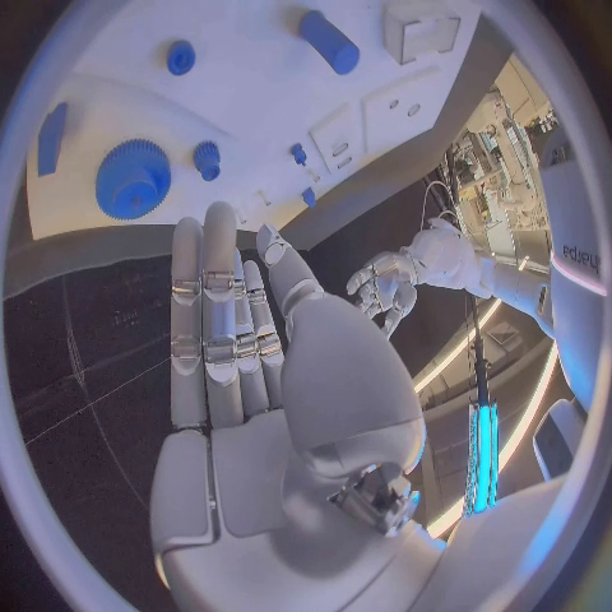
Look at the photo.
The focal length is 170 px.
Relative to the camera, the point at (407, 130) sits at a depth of twenty centimetres.
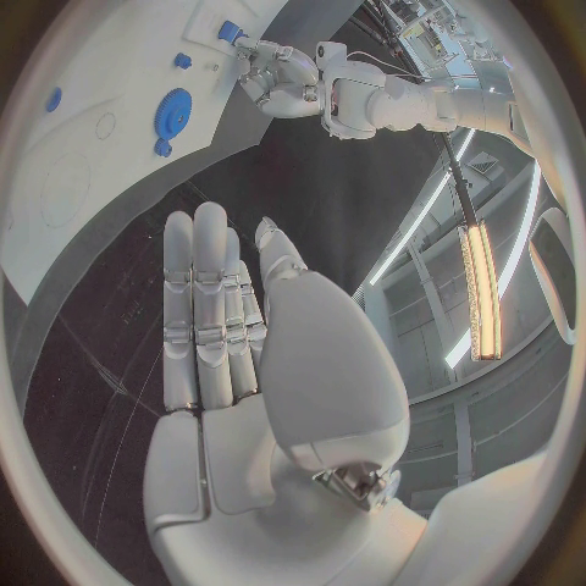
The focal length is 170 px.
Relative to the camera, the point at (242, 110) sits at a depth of thirty-one centimetres.
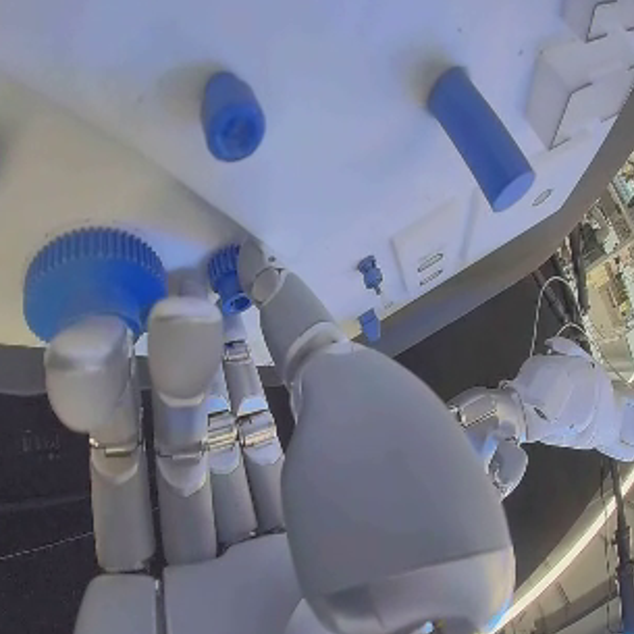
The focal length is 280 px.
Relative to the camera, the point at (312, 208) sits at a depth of twelve centimetres.
